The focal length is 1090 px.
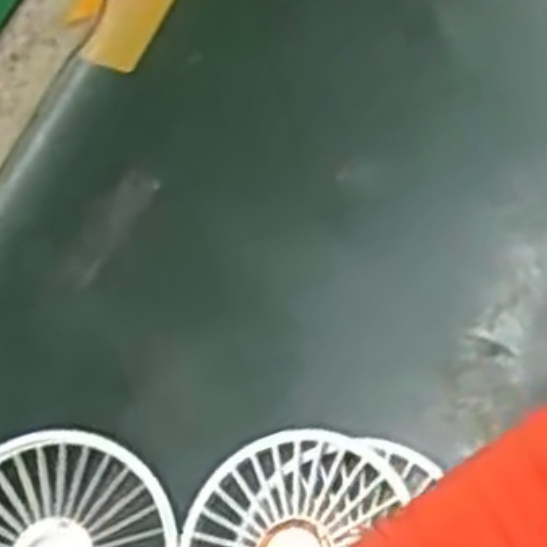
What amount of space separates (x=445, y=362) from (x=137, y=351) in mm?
124

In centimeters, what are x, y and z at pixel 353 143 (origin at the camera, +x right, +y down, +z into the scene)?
(3.3, -5.4, 45.1)

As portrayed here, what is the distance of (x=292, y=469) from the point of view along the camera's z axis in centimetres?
40.2

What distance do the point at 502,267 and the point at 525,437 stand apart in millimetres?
136

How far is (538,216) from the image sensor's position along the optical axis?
0.435m

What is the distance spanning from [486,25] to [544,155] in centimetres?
6.3

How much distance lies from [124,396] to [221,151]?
10.6 centimetres

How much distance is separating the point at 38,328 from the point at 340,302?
0.120m

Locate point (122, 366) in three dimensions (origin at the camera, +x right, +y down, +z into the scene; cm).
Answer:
(-5.9, 3.6, 45.0)

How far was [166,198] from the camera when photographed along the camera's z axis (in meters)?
0.460

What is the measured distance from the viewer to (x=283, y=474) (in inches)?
15.83

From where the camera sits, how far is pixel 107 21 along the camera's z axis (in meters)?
0.474

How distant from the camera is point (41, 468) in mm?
425

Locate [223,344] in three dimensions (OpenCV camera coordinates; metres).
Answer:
(-0.019, 0.028, 0.445)

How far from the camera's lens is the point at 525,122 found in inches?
17.66

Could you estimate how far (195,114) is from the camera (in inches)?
18.18

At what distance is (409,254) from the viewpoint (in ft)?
1.437

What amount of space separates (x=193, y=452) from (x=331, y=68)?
0.165 meters
